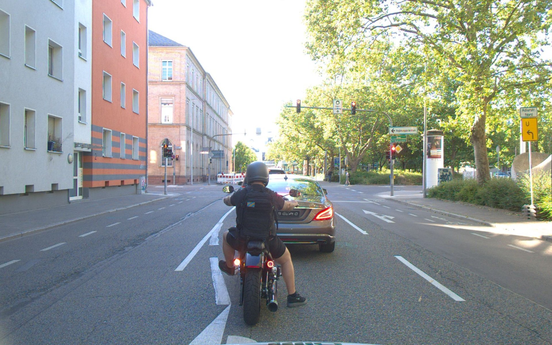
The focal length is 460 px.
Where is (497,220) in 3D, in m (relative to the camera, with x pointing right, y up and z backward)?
(6.98, -1.55, -14.96)

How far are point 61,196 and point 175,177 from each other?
29125 millimetres

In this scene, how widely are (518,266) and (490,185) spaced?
38.9ft

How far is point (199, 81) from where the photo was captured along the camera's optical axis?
191 ft

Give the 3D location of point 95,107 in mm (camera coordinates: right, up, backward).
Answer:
(-8820, 2832, -22146)

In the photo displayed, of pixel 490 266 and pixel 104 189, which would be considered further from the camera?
pixel 104 189

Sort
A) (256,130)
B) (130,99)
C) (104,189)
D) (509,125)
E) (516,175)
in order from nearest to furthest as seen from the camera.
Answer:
(516,175)
(509,125)
(104,189)
(130,99)
(256,130)

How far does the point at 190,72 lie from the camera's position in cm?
5103

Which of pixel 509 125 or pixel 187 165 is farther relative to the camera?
pixel 187 165

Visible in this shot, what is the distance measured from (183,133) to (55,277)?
138ft

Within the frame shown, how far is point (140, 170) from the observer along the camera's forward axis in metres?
29.8

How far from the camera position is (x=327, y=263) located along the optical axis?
25.4 feet

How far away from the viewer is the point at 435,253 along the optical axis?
29.0 ft

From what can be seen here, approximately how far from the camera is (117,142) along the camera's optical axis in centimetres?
2528

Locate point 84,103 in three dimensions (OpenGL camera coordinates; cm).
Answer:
(-901, 287, -2128)

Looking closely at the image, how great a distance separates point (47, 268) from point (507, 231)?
1120cm

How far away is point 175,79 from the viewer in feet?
158

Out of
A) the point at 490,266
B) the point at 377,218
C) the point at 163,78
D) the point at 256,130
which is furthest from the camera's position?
the point at 256,130

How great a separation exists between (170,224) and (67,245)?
4245 mm

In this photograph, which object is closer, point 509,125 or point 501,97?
point 509,125

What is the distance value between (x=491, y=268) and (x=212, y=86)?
62392 mm

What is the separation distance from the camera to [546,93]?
77.4 ft

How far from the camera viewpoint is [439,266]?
25.2 ft
